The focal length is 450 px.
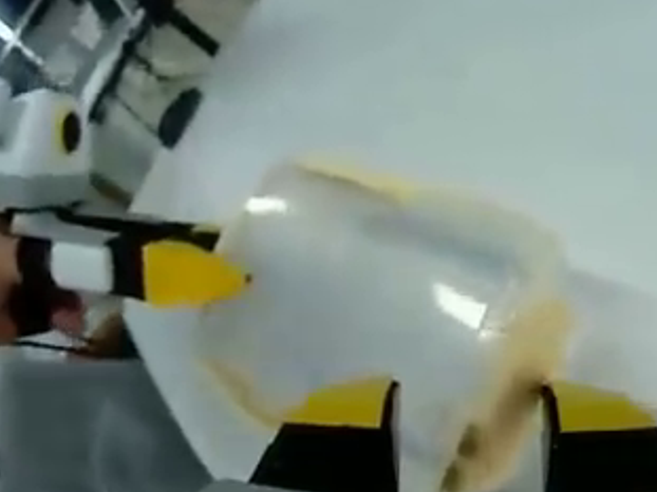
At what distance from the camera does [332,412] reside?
97 millimetres

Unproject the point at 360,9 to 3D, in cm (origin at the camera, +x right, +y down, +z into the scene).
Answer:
(2.1, -23.8, 40.9)

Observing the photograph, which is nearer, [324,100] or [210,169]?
[324,100]

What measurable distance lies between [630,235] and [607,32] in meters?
0.129

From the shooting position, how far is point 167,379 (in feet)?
1.316

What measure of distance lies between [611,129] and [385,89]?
18.1 centimetres

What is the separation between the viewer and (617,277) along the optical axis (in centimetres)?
15.8

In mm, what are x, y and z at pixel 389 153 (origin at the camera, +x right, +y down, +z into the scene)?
(40, -61, 288)

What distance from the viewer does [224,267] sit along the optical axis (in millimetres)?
200

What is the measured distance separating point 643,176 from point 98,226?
30.2 centimetres

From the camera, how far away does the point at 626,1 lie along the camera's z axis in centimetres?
19.1

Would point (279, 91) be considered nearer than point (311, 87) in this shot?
No

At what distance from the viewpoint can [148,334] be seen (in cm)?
46.5

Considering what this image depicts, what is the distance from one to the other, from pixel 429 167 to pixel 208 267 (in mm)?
142

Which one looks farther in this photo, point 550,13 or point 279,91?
point 279,91

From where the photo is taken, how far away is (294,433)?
3.53 inches

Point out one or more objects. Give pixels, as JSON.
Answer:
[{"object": "yellow latch", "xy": [514, 383]}]

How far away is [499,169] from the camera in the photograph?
221 mm
